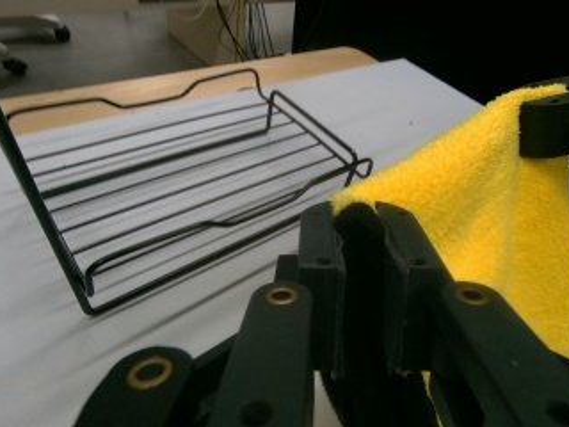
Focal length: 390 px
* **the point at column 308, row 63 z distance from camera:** 0.538 m
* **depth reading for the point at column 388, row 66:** 0.537 m
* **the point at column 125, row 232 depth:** 0.264 m
